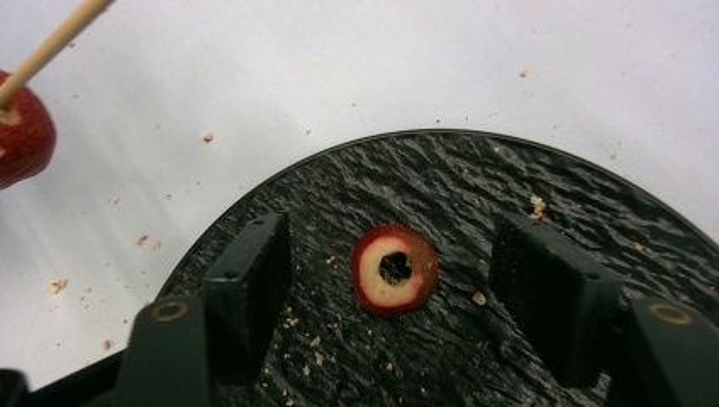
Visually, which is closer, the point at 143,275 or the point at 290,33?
the point at 143,275

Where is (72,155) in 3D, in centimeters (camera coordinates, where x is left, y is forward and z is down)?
(14.1, 18.0, -2.4)

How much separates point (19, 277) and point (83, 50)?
12.2 cm

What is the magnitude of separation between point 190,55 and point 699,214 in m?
0.231

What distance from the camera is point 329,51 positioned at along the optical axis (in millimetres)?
176

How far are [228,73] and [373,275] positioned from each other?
0.128 meters

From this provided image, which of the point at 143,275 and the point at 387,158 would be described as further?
the point at 143,275

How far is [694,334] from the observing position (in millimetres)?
54

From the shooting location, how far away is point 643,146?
0.469ft

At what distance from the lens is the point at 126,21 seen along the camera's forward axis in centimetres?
20.1

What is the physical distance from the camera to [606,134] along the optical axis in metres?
0.146

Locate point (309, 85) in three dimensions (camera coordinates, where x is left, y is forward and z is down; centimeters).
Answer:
(2.3, 17.2, -5.5)

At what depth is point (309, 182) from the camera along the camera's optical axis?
0.444 feet

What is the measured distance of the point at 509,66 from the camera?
0.527 feet

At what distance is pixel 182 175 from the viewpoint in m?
0.168

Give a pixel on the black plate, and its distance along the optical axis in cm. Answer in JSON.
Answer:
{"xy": [543, 182], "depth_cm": 12.5}

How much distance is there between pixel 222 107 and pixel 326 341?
118 mm

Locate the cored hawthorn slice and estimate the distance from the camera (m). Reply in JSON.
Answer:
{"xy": [394, 270], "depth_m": 0.117}

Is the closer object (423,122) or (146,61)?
(423,122)
